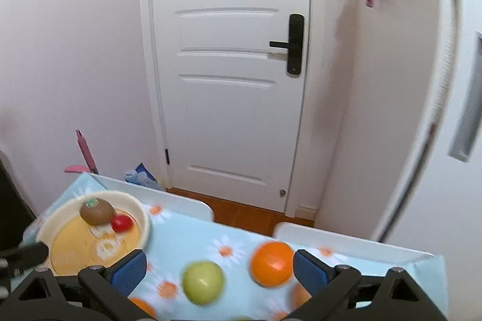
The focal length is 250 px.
What's the minimum gripper opening that fits around the green apple?
=> 5.3 cm
Compute the depth of the white door in camera coordinates.
=> 118.4 cm
At what distance from the camera does the green apple appear?
=> 27.3 cm
